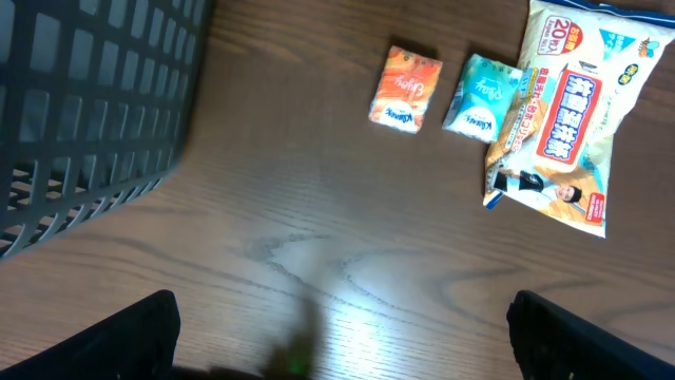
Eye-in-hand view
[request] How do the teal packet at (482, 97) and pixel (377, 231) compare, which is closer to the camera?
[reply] The teal packet at (482, 97) is nearer.
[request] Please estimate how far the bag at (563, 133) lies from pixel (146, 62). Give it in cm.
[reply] About 36.3 cm apart.
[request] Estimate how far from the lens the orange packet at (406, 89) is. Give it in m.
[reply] Approximately 0.332 m.
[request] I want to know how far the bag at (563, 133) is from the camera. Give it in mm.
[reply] 323 mm, roughly.
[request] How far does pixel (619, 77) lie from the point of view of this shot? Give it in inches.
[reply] Roughly 12.5 in.
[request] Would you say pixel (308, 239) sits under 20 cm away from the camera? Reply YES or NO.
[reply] NO.
